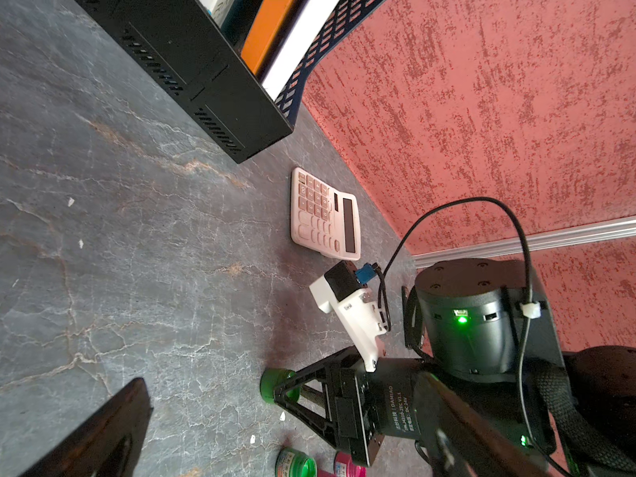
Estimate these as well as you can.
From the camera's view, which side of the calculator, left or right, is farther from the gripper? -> right
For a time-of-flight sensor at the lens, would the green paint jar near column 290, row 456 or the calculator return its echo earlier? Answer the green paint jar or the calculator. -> the green paint jar
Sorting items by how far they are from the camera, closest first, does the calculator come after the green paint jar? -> yes
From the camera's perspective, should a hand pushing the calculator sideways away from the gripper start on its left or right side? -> left
